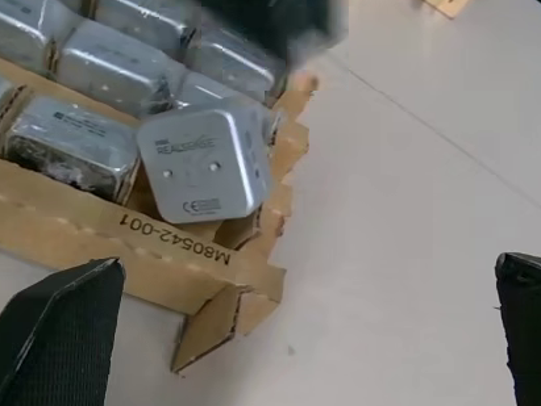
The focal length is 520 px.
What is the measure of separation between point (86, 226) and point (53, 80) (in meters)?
0.07

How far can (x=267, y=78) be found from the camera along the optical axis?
265mm

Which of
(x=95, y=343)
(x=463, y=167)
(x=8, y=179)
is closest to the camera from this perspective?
(x=95, y=343)

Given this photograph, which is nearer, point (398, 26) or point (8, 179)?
point (8, 179)

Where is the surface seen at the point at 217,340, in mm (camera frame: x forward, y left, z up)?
(181, 18, -48)

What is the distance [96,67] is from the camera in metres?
0.22

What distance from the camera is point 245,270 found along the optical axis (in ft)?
0.67

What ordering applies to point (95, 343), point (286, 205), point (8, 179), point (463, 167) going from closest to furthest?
point (95, 343) → point (8, 179) → point (286, 205) → point (463, 167)

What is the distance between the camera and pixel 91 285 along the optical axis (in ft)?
0.28

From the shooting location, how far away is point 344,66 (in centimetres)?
40.8

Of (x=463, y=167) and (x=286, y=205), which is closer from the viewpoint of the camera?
(x=286, y=205)

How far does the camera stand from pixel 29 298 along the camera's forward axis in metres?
0.07

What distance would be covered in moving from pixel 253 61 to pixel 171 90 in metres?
0.05

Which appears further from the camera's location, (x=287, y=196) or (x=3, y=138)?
(x=287, y=196)

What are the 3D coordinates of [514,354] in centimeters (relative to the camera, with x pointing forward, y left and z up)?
(9.2, -4.3, -2.7)

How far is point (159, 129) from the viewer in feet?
0.62

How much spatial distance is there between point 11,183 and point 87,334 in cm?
12.2

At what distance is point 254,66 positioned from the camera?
26.3 centimetres

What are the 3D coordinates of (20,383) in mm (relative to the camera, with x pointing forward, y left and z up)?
(60, 30, -21)

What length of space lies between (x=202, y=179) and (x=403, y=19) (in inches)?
15.09

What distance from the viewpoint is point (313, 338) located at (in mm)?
249

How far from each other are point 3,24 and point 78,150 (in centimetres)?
6.5
